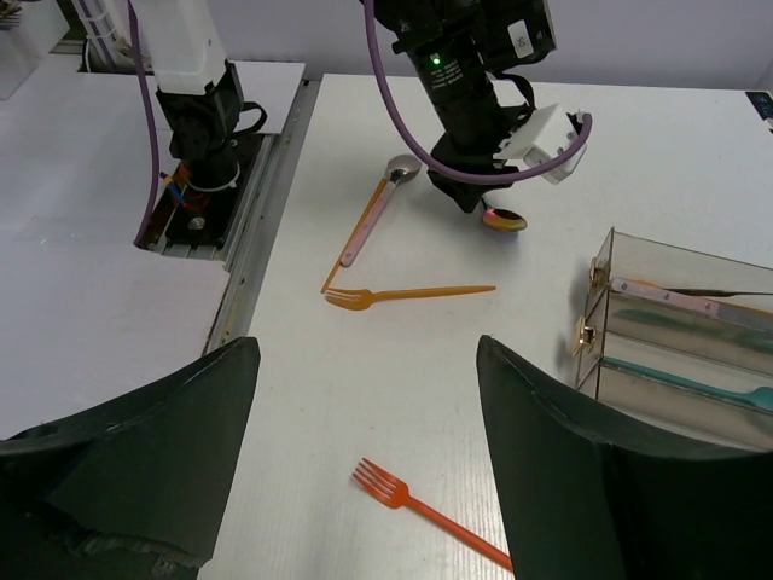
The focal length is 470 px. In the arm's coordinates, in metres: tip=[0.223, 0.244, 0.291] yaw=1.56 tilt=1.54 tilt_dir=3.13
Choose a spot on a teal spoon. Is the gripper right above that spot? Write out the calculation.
Teal spoon: pixel (753, 399)
Where the gripper would land: (369, 532)
Gap right in the image ≈ 0.344 m
Gap up in the image ≈ 0.110 m
Image right, in the arm's axes = (cos(yaw), sin(yaw)) = (cos(1.56), sin(1.56)) = (0.011, 1.000)
Image up, in the arm's axes = (-sin(yaw), cos(yaw)) = (-1.000, 0.011)
Move = gap right × image right + gap up × image up = 0.344 × (0.011, 1.000) + 0.110 × (-1.000, 0.011) = (-0.106, 0.345) m
Goal = tip + move = (0.223, 0.244) + (-0.106, 0.345) = (0.117, 0.589) m
Length of the move = √((-0.106)² + 0.345²) = 0.361 m
Lined up (within 0.02 m)? 0.361 ≥ 0.02, so no
